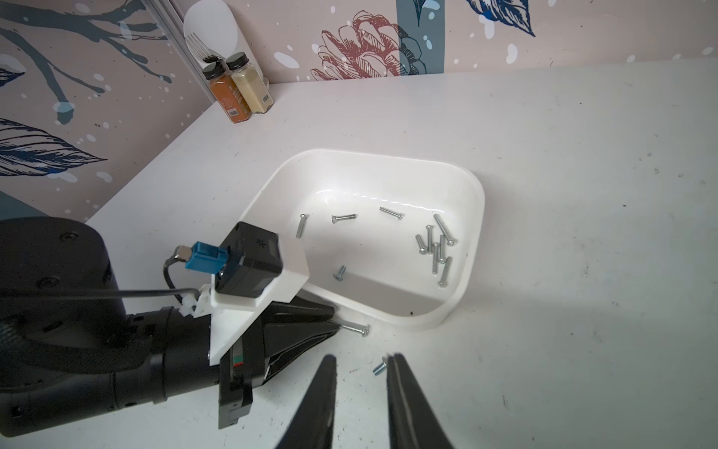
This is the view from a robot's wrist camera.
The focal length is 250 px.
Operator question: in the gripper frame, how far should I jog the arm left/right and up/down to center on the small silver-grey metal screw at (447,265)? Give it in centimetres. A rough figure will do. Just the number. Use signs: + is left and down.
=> [-9, 7]
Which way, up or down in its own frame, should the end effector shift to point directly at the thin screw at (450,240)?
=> down
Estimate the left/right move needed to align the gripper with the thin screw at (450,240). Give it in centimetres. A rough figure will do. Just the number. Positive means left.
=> -10
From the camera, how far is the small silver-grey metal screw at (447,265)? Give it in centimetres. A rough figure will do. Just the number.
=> 27
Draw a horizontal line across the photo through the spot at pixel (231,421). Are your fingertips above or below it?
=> above
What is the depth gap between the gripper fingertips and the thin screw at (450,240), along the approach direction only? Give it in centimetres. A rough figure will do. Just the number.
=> 18
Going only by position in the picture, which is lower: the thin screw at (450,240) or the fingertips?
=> the fingertips
